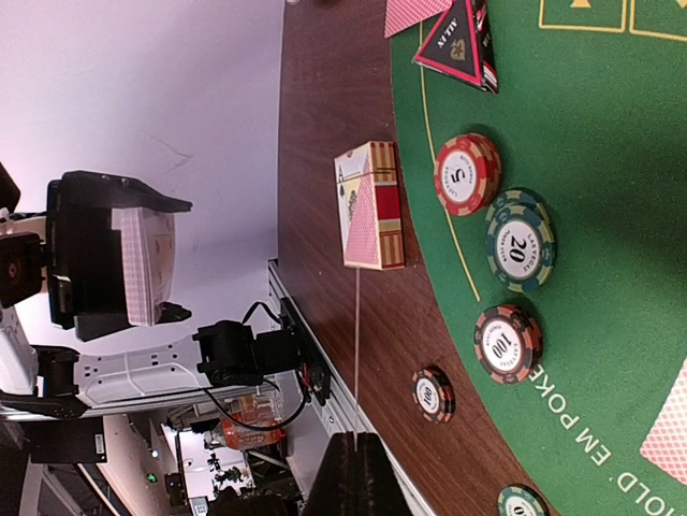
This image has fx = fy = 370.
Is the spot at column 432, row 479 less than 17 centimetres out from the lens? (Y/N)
N
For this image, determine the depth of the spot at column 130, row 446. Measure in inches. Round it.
151 inches
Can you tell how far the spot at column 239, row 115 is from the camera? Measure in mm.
550 millimetres
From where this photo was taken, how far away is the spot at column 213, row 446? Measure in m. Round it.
3.34 metres
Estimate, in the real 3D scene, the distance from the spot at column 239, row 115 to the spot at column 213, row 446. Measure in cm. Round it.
381 centimetres
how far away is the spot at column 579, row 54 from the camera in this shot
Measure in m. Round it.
0.11 metres
